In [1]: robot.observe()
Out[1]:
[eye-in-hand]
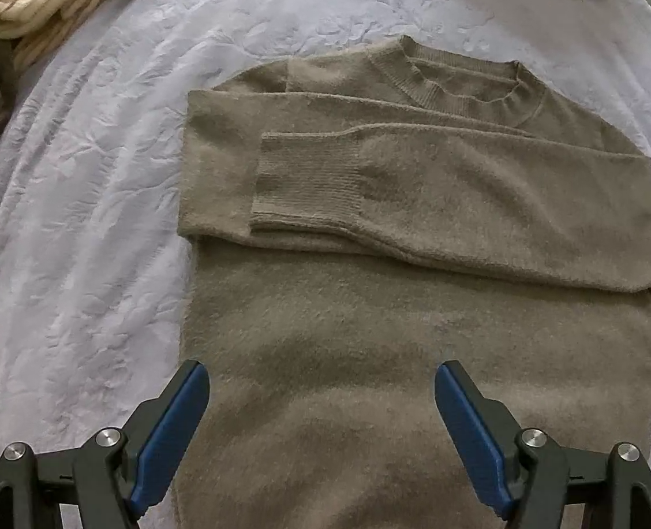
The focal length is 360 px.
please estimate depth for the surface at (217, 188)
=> 25.4 centimetres.
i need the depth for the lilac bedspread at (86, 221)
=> 26.2 centimetres.
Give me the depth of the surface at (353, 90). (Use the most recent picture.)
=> 27.3 centimetres.
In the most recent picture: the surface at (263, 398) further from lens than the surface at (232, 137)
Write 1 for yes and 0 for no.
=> 0
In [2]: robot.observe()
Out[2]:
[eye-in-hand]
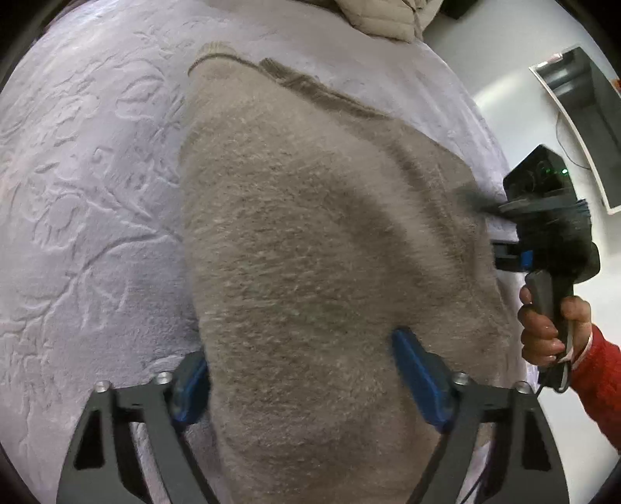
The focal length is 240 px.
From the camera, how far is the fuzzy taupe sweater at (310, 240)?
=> 7.7 centimetres.
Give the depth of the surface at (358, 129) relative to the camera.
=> 13.3 centimetres.
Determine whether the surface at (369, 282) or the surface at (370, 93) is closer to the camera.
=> The surface at (369, 282).
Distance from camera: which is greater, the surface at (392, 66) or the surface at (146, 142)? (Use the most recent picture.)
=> The surface at (392, 66).
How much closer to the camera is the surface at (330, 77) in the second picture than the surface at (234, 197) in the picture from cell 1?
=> 9.2 centimetres.
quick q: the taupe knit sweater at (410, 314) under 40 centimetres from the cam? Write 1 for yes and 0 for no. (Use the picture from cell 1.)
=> 1
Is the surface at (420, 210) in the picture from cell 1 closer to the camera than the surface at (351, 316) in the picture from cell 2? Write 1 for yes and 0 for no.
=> 0
